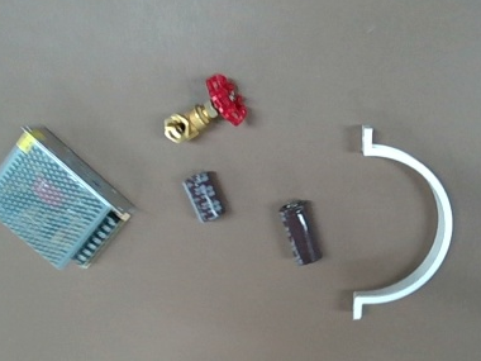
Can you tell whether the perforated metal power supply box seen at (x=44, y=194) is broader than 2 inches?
Yes.
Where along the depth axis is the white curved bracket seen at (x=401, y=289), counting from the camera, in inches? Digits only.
20.0
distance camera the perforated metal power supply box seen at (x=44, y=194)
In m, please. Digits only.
0.505
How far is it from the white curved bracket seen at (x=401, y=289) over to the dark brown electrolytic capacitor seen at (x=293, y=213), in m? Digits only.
0.138
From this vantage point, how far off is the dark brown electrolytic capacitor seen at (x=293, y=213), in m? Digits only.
0.495
